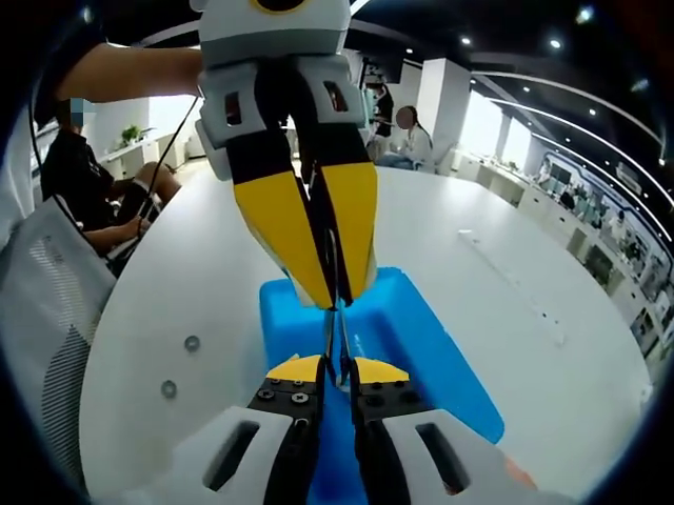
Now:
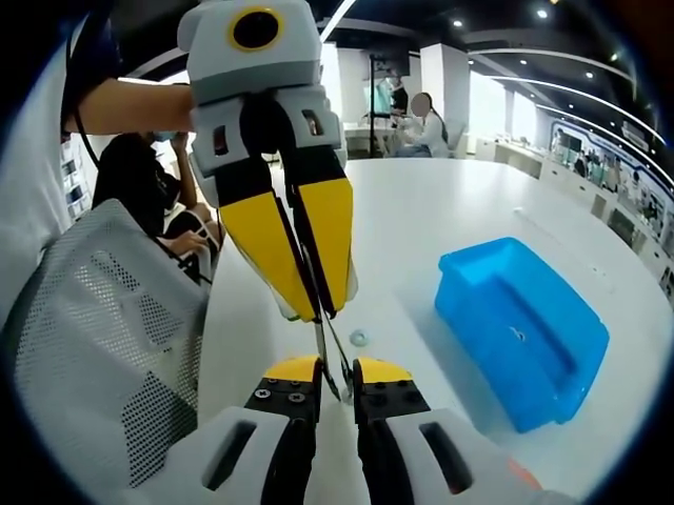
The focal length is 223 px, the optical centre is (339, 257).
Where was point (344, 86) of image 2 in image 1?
hidden
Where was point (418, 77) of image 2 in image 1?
[414, 87]
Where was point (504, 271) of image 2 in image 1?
[385, 308]
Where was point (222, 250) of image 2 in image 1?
[141, 242]
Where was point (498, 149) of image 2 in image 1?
[482, 170]
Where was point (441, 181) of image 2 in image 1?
[383, 193]
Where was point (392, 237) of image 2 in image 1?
hidden
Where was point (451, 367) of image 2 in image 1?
hidden
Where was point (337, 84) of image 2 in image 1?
hidden
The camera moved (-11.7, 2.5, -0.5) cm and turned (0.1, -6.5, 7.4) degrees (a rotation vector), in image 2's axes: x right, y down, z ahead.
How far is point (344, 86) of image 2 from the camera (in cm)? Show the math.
Match in image 1: hidden, so can't triangulate
Depth ≈ 307.6 cm
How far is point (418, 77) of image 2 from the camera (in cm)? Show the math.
Match in image 1: (414, 87)
Lens distortion: too large to triangulate
Depth ≈ 302.4 cm
